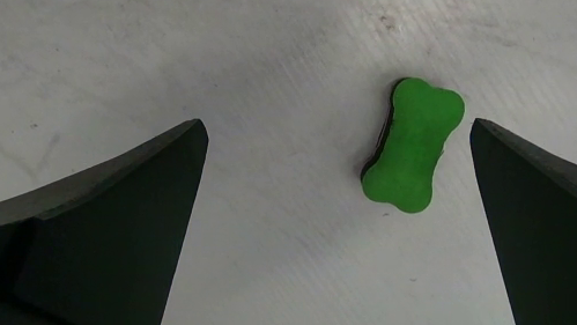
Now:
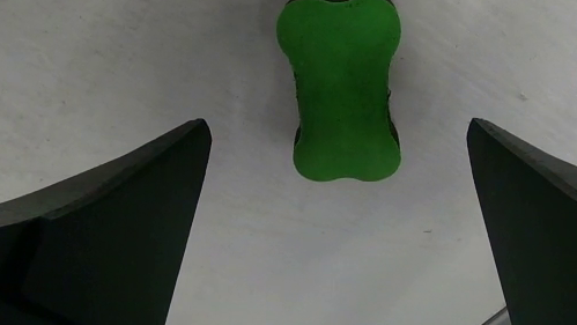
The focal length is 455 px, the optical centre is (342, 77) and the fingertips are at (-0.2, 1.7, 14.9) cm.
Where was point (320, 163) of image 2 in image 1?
[379, 186]
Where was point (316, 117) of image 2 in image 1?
[392, 153]
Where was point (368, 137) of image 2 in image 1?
[418, 177]
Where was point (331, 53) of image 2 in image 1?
[420, 115]
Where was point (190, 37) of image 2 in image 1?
[326, 78]
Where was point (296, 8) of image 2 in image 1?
[412, 82]
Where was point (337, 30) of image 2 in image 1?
[429, 103]
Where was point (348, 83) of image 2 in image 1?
[421, 137]
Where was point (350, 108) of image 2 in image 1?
[416, 154]
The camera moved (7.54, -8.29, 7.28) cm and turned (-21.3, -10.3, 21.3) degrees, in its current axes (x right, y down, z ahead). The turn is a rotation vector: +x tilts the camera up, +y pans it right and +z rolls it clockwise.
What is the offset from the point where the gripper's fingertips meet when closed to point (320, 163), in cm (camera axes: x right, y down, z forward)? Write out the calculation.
In image 1: (379, 186)
Lens distortion: small
Without the rotation = (379, 186) rotated by (21.3, 10.3, -21.3) degrees = (468, -18)
Parallax in y = -18 - 163 = -181 px
Pixels from centre = -18 - 77 = -95 px
Depth = (focal length × move down - pixels from centre × move ahead) / parallax = (455 × (-8.29) - (-95) × 7.28) / (-181) = (-3771.95 - (-691.6)) / (-181) = -3080.35 / (-181) = 17.0 cm
Right of the camera = (x - centre x) × depth / focal length = (320 - 342) × 17.0 / 455 = -0.8 cm
Down from the camera = (y - centre y) × depth / focal length = (163 - 77) × 17.0 / 455 = 3.2 cm
From the fingertips = (right, down, depth) - fingertips = (-0.8, 3.2, 17.0) - (-0.2, 1.7, 14.9) = (-0.6, 1.5, 2.1) cm
Is that point where the fingertips would close? no
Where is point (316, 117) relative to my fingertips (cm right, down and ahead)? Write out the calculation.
In image 1: (392, 153)
Lens distortion: small
Without the rotation = (392, 153) rotated by (21.3, 10.3, -21.3) degrees = (471, -56)
Parallax in y = -56 - 117 = -173 px
Pixels from centre = -56 - 77 = -133 px
Depth = (focal length × move down - pixels from centre × move ahead) / parallax = (455 × (-8.29) - (-133) × 7.28) / (-173) = (-3771.95 - (-968.24)) / (-173) = -2803.71 / (-173) = 16.2 cm
Right of the camera = (x - centre x) × depth / focal length = (316 - 342) × 16.2 / 455 = -0.9 cm
Down from the camera = (y - centre y) × depth / focal length = (117 - 77) × 16.2 / 455 = 1.4 cm
From the fingertips = (right, down, depth) - fingertips = (-0.9, 1.4, 16.2) - (-0.2, 1.7, 14.9) = (-0.7, -0.3, 1.3) cm
Is that point where the fingertips would close? maybe
